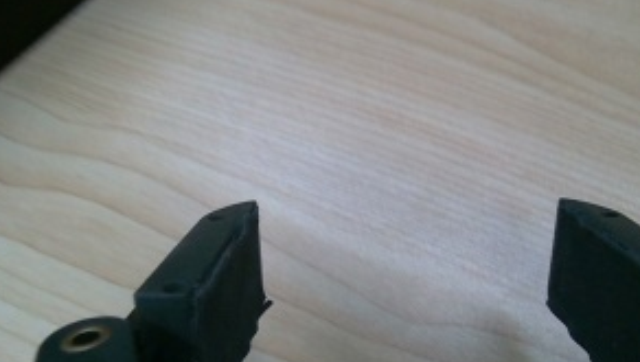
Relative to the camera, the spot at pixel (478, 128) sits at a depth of 149 mm.
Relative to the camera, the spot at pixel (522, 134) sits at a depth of 145 mm.
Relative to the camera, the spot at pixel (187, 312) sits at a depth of 63 mm.
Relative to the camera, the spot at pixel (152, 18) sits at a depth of 195 mm.
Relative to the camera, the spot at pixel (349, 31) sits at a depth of 178 mm.
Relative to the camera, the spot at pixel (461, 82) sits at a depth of 159 mm.
